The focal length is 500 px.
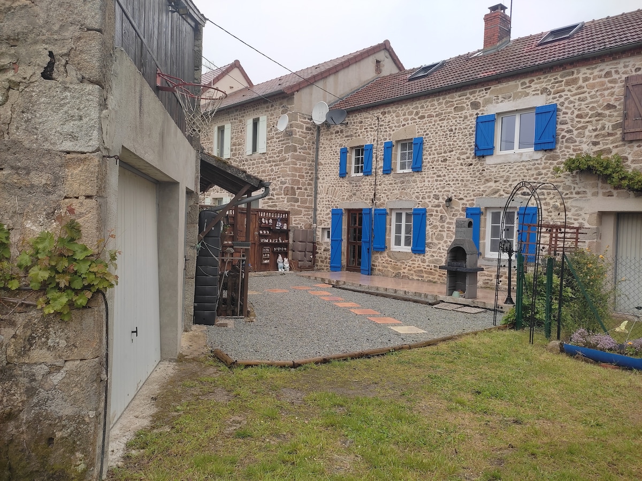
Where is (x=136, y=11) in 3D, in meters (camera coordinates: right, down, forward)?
(-1.32, -1.65, 3.58)

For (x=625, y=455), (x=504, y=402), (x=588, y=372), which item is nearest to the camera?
(x=625, y=455)

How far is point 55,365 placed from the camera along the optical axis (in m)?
2.59

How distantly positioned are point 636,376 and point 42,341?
18.2ft

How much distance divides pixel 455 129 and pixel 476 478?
34.6 feet

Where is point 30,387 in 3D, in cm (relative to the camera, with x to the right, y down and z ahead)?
(-151, 76, 258)

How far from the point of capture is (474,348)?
639 cm

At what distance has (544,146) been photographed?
10.6 metres

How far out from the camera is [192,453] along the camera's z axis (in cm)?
320

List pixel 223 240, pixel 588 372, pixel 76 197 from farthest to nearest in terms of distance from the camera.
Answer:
pixel 223 240 > pixel 588 372 > pixel 76 197

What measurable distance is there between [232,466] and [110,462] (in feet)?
2.41

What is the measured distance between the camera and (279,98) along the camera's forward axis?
16234 millimetres

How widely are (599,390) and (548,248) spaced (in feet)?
18.3

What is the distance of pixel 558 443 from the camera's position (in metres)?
3.59

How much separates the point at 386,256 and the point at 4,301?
12.1 meters

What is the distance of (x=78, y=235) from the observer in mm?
2568

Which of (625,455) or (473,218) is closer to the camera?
(625,455)

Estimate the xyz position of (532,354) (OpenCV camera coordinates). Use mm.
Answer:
(2591, 1396, 6113)

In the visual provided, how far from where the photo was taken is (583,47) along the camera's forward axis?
10.4 metres

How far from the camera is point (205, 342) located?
6102 mm

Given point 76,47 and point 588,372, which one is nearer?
point 76,47

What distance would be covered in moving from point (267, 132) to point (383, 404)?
44.7ft

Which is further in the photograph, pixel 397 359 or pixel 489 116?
pixel 489 116
